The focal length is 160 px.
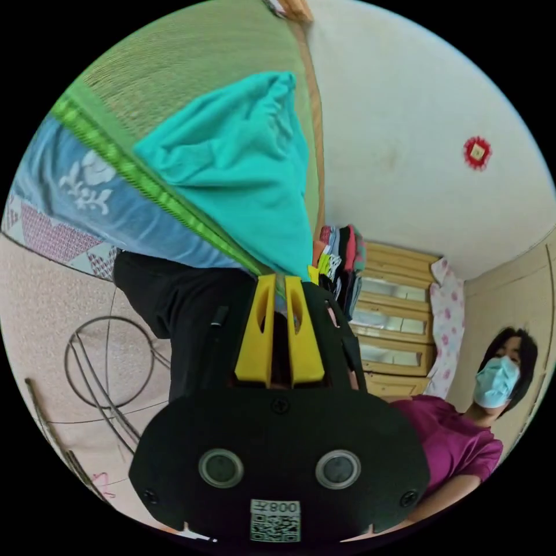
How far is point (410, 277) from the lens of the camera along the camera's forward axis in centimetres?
218.5

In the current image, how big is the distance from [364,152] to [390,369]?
2.773 metres

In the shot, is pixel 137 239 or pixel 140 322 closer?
pixel 137 239

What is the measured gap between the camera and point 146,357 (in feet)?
2.681

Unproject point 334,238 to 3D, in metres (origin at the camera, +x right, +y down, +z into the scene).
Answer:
(0.682, -0.548, 1.923)

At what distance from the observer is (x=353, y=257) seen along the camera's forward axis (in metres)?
1.873

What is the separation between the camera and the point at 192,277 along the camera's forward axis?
30.2cm

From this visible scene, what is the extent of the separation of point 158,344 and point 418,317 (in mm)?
3309

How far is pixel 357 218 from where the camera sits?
6.830ft

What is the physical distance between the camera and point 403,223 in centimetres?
181.5

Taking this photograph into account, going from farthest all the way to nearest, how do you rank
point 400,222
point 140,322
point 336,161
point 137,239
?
1. point 400,222
2. point 336,161
3. point 140,322
4. point 137,239

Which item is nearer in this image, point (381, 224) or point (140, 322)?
point (140, 322)

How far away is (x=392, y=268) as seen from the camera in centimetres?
229.3

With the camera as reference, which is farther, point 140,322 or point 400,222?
point 400,222

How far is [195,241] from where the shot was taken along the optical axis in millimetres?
221

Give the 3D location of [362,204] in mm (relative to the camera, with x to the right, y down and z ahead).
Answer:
(1062, -998, 1786)

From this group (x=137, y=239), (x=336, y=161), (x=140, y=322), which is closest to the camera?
(x=137, y=239)

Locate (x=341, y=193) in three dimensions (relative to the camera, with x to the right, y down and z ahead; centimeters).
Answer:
(74.4, -108.2, 171.4)

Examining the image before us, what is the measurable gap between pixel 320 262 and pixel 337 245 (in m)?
0.749

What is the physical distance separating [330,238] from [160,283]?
1.911 meters

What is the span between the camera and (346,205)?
191.1cm

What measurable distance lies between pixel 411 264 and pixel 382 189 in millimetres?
1533

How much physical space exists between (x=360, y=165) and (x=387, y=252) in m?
1.647
